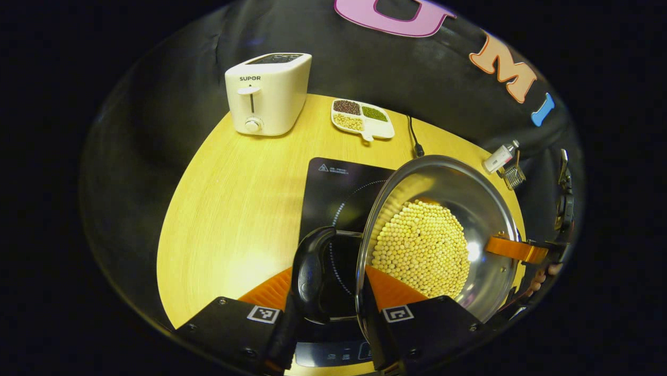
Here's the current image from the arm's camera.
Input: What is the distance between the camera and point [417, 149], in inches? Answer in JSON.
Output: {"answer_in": 13.5}
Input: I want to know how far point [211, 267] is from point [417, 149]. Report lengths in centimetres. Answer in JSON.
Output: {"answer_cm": 45.9}
